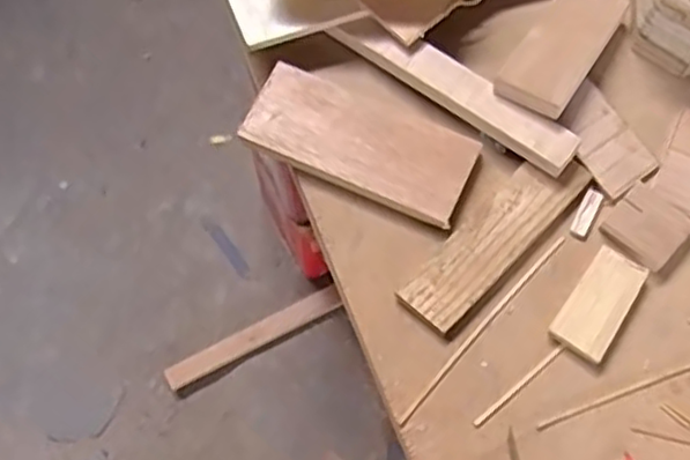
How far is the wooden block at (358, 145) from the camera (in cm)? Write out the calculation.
Opposite edges: (254, 100), (464, 189)
Physical size ≈ 19.5 cm
Size in pixels = √((464 - 254)² + (189 - 100)²) = 228 px
Focal length ≈ 760 px
Distance from the camera = focal length × physical size / size in pixels = 760 × 19.5 / 228 = 65.0 cm
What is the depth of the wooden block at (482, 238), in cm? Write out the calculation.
Opposite edges: (576, 161), (425, 321)
Physical size ≈ 18.4 cm
Size in pixels = √((576 - 425)² + (321 - 161)²) = 220 px
Distance from the camera = focal length × physical size / size in pixels = 760 × 18.4 / 220 = 63.6 cm
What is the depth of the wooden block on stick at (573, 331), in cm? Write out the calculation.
Opposite edges: (611, 247), (478, 427)
Physical size ≈ 17.8 cm
Size in pixels = √((611 - 478)² + (427 - 247)²) = 224 px
Distance from the camera = focal length × physical size / size in pixels = 760 × 17.8 / 224 = 60.4 cm
